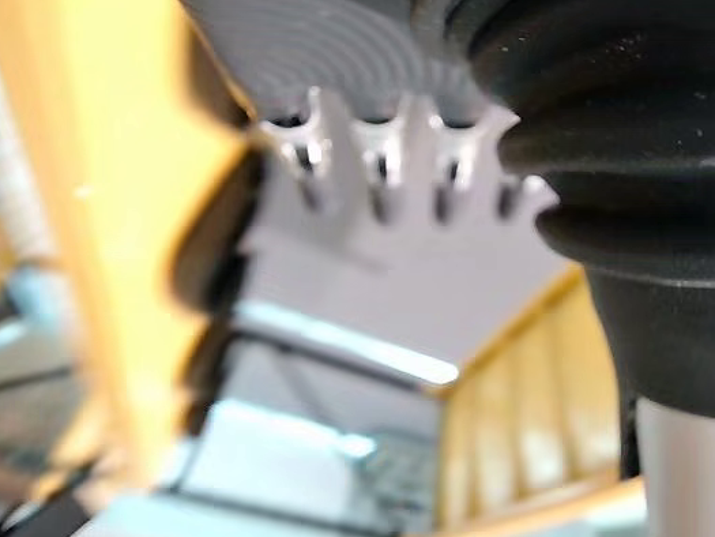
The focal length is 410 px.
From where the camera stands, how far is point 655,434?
80 millimetres

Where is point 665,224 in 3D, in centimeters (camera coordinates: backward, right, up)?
(-5.7, 4.5, 0.7)

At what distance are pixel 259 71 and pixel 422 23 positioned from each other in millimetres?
44

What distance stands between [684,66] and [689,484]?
79mm

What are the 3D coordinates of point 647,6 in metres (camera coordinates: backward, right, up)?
(-0.050, 0.036, 0.032)

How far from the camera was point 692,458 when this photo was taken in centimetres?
7.4

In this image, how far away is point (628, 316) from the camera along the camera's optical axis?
2.92 inches

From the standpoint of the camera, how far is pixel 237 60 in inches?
3.85

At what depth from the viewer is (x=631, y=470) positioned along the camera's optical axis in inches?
3.80

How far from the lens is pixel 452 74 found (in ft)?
0.299

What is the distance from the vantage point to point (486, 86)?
2.90 inches

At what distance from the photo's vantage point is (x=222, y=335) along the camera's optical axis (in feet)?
2.350

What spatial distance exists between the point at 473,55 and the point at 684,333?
61mm

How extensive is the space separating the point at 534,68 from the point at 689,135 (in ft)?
0.079

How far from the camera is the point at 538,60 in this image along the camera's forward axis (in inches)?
2.43

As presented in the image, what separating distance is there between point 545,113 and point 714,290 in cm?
3.9

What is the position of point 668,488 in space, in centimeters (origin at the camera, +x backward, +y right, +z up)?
(-8.0, 6.7, -4.8)

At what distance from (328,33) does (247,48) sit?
0.019m
